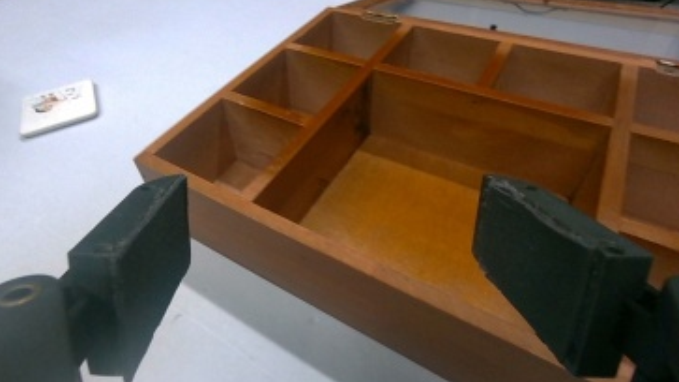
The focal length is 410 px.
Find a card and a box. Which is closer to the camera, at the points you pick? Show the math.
Card: at (58, 107), depth ~ 32.9 cm
Box: at (274, 231), depth ~ 16.2 cm
Compare the depths: 16.2 < 32.9
Answer: box
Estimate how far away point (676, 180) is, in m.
0.189
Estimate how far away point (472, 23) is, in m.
0.374
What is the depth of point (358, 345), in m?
0.176
